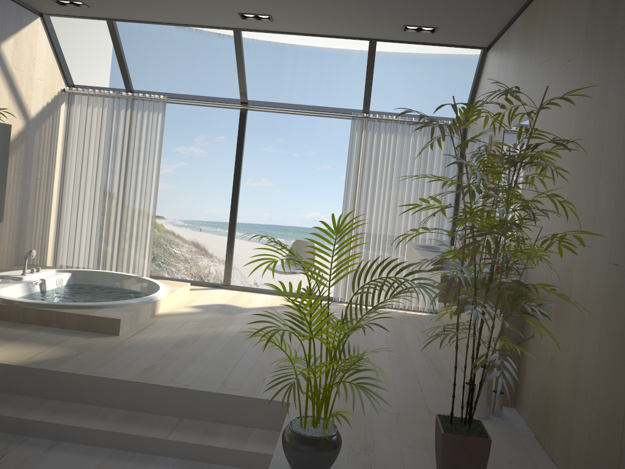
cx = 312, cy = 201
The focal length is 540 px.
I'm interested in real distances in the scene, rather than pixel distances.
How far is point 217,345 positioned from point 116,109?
3.37m

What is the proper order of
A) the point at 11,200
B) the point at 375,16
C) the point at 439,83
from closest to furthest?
the point at 375,16 → the point at 11,200 → the point at 439,83

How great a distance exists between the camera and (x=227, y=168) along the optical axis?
1615cm

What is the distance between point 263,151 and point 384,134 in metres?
10.7

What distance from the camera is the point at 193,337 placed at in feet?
13.6

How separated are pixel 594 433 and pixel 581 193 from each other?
1100 mm

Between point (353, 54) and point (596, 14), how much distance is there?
45.7 feet

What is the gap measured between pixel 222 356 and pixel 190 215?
1253 centimetres

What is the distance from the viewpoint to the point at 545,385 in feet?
9.43

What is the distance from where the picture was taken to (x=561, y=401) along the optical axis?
8.72 ft

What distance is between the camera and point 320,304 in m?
2.45

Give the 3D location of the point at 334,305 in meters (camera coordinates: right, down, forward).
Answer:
(0.23, 1.12, 5.83)

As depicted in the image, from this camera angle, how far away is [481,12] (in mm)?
4292

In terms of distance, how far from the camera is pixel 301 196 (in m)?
16.4

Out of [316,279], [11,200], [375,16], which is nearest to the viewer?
[316,279]

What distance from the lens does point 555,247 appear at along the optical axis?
2.94 meters

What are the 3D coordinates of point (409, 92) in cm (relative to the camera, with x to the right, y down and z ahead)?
(287, -322, 1591)

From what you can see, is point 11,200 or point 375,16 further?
point 11,200

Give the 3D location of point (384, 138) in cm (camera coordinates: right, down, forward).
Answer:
(78, -69, 588)

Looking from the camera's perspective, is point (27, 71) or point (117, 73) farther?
point (117, 73)

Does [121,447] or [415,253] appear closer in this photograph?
[121,447]

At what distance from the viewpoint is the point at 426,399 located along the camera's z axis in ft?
10.9

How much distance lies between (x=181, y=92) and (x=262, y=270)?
5777 mm
